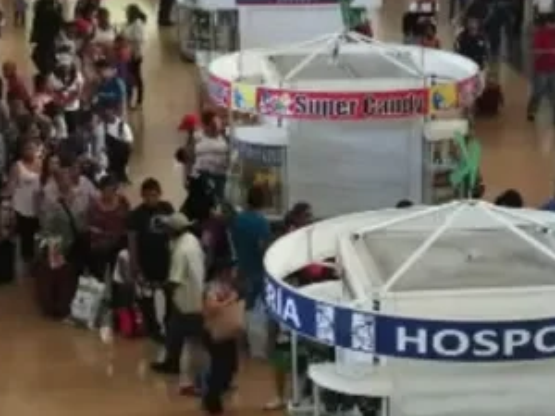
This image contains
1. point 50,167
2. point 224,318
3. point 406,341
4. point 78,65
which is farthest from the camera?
point 78,65

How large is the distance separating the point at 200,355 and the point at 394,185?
399cm

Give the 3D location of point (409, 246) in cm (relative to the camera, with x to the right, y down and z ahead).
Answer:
(80, 24, 1124)

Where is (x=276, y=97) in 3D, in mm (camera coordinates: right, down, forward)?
(-8, -980, 16408)

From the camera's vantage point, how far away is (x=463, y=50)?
22758 millimetres

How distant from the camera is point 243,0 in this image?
21783 mm

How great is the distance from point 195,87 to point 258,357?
35.5 feet

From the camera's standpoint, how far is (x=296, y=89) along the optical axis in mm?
16425

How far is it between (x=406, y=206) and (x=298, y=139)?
3.52m

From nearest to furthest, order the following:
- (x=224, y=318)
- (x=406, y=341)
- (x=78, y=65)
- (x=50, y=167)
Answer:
(x=406, y=341) → (x=224, y=318) → (x=50, y=167) → (x=78, y=65)

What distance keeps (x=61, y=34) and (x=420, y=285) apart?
13.0 meters

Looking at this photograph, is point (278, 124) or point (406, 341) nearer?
point (406, 341)

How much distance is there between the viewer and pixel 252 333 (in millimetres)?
14447

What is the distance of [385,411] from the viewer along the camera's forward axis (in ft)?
32.2

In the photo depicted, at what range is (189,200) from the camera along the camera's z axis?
51.9ft

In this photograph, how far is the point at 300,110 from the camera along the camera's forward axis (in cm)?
1626

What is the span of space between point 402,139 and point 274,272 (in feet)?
21.5

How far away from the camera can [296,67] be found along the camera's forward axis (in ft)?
57.7

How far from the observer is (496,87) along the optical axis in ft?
75.5

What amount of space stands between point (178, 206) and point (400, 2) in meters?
14.0

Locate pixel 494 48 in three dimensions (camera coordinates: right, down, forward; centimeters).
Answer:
(308, -226, 2616)

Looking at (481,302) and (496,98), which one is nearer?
(481,302)
